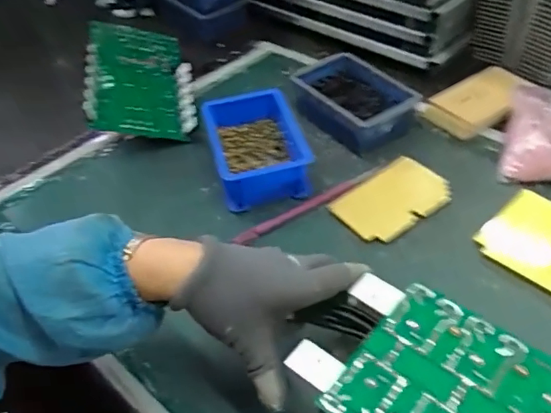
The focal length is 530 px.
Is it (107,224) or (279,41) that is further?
(279,41)

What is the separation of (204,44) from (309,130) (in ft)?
1.04

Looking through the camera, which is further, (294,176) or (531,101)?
(531,101)

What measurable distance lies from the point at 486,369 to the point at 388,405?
0.07 meters

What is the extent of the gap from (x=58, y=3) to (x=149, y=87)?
1.562 ft

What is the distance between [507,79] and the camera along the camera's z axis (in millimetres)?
677

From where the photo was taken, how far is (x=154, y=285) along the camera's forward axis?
369mm

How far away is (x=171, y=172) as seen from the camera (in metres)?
0.69

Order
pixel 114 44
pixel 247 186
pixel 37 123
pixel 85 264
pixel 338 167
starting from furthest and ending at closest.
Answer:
pixel 37 123 > pixel 114 44 > pixel 338 167 > pixel 247 186 > pixel 85 264

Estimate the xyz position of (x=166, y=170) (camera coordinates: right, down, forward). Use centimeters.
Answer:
(-14.1, -4.7, 69.1)

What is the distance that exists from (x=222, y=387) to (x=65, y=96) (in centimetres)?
65.4

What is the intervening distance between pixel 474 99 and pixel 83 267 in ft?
1.69

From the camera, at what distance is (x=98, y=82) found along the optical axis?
697 millimetres

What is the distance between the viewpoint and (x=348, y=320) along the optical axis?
41.2 cm

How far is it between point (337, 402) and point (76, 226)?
0.22m

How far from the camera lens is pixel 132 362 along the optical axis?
18.33 inches

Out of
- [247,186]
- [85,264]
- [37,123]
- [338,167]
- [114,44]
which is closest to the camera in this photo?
[85,264]

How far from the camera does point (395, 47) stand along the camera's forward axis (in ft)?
2.48

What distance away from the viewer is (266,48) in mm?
866

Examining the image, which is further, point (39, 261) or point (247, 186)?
point (247, 186)

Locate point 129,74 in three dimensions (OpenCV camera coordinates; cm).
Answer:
(-20.5, -18.5, 74.8)

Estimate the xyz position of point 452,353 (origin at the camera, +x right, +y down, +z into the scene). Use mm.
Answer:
(120, 100, 361)

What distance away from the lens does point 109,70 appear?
0.74 meters
